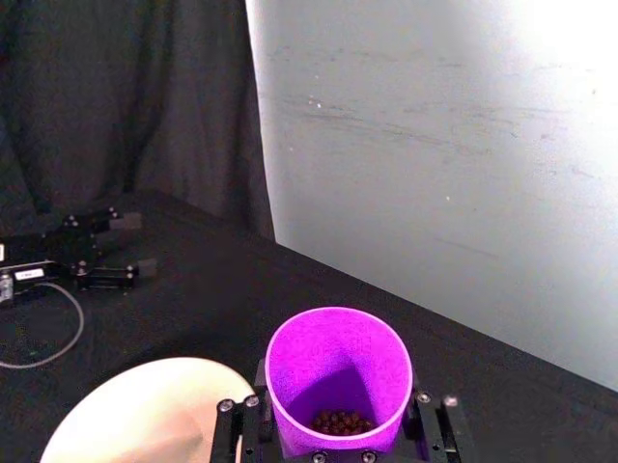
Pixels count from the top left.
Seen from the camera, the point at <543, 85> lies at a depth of 56.5 centimetres.
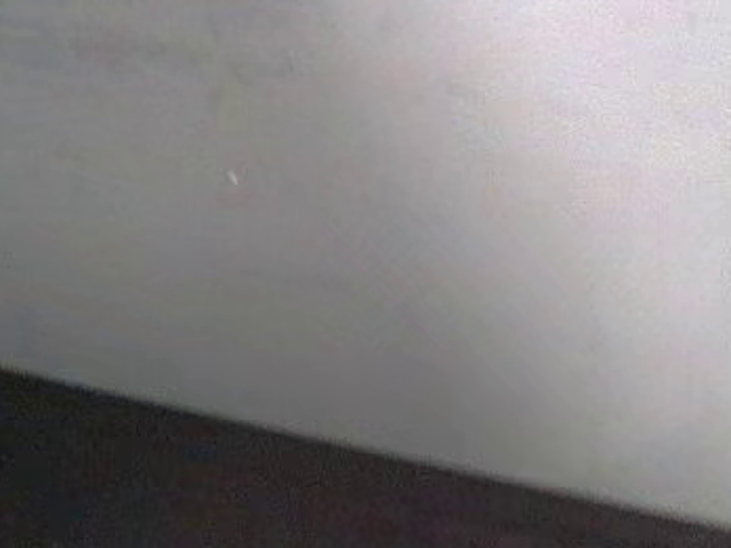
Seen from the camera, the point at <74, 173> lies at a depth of 76.9 centimetres.
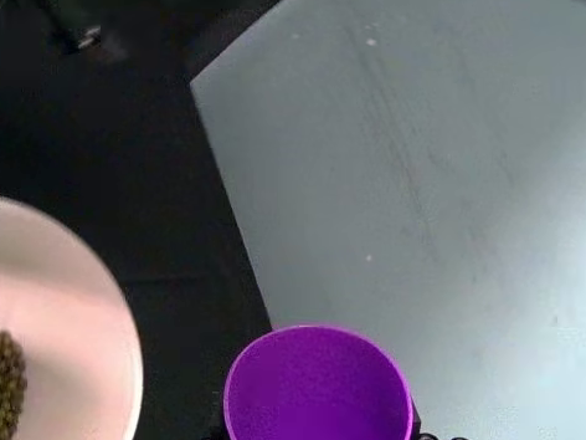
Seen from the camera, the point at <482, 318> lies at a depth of 69.2 centimetres.
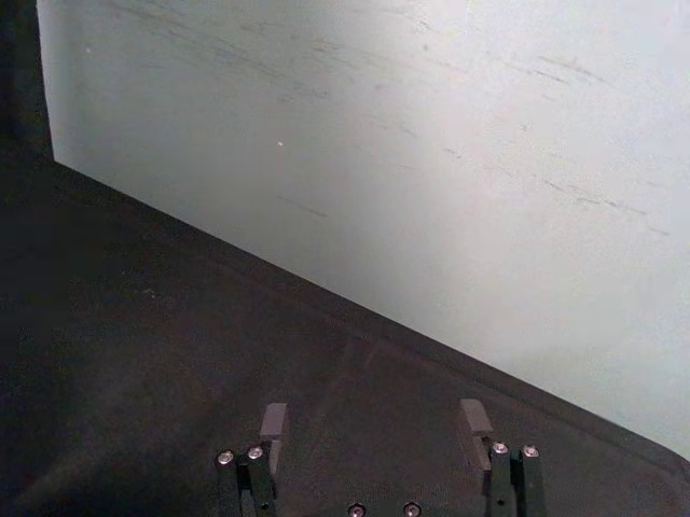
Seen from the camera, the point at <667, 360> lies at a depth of 63.9 centimetres.
